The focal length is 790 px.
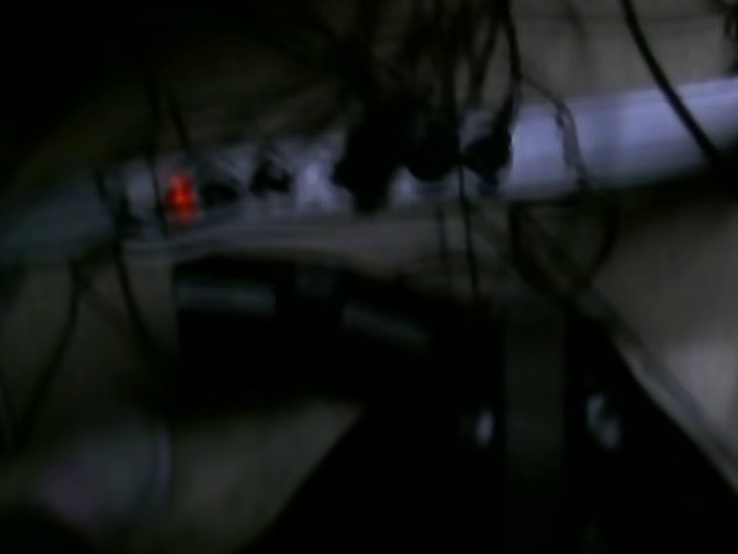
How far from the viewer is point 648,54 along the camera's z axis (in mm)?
404

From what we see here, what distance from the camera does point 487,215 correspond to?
0.438 meters

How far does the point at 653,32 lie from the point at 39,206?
0.350 meters

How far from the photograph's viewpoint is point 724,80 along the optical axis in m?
0.394

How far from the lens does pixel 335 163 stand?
451 mm

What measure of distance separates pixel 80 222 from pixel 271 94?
0.432ft

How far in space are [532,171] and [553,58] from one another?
59mm

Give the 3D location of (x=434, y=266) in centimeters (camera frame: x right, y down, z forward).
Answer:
(3.8, -0.6, 44.8)

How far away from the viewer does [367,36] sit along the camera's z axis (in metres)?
0.436

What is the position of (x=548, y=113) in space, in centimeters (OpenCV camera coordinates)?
(9.7, -8.8, 42.3)

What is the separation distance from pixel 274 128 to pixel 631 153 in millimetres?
194

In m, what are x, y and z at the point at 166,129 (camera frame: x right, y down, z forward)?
(-0.107, -0.079, 0.473)

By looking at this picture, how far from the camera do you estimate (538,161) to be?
1.405 ft

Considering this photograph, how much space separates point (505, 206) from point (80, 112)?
0.241 metres

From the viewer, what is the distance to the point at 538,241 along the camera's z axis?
43.4 centimetres

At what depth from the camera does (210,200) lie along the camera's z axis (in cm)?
46.8

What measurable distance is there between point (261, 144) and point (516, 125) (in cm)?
14.0

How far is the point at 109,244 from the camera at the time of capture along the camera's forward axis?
48.1 centimetres
